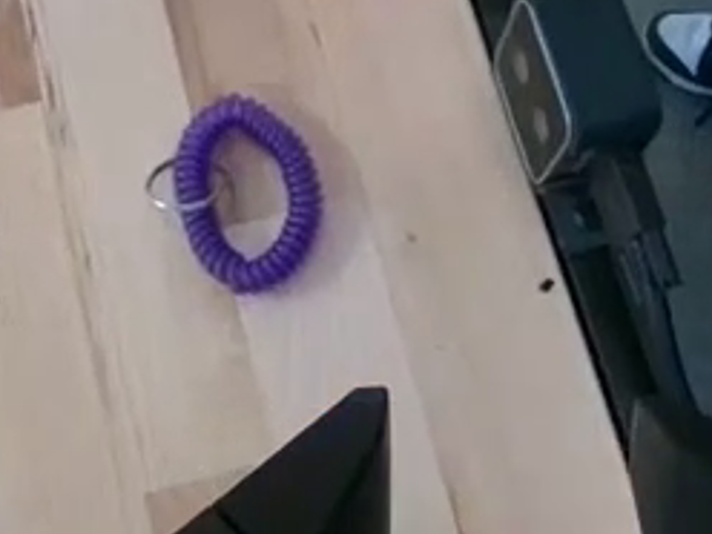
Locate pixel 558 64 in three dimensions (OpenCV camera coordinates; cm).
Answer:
(5.2, -5.1, 23.4)

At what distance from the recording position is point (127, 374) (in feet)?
0.901

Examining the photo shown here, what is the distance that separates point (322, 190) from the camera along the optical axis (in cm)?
28.6

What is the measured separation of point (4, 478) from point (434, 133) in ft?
0.529

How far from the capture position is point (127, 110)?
296mm

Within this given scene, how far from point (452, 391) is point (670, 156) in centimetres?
98.2

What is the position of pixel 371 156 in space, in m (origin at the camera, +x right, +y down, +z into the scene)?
(0.005, -0.034, 0.288)

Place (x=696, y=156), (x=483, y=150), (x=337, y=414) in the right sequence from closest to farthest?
(x=337, y=414) → (x=483, y=150) → (x=696, y=156)

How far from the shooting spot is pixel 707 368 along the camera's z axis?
1090 mm

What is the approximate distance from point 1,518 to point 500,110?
18.9 centimetres

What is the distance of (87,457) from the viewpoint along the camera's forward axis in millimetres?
269

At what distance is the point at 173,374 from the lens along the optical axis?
27.4 centimetres

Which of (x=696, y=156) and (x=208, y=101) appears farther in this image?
(x=696, y=156)

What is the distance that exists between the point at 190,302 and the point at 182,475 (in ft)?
0.164

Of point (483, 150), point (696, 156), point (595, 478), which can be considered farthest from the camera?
point (696, 156)

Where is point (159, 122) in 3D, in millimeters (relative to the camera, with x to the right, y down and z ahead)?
(-60, -45, 295)

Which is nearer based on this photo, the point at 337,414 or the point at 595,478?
the point at 337,414

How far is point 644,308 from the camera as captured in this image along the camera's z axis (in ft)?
0.815

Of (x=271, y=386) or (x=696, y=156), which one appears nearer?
(x=271, y=386)

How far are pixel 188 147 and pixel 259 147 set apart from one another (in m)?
0.022

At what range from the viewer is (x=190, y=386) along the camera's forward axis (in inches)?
10.74

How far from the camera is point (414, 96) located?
292mm
